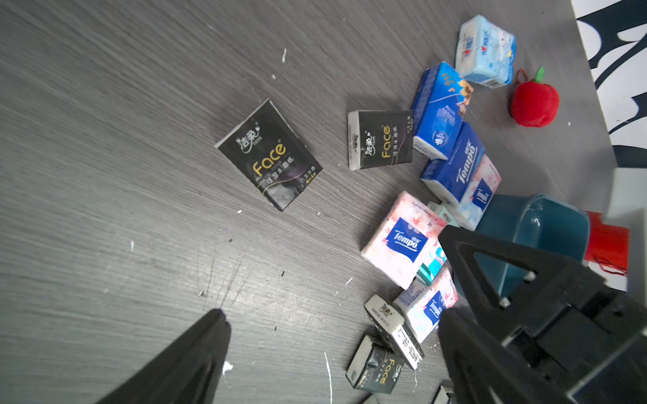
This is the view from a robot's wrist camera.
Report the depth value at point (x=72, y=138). 13.0 cm
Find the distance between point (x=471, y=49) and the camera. 23.7 cm
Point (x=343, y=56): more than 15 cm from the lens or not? yes
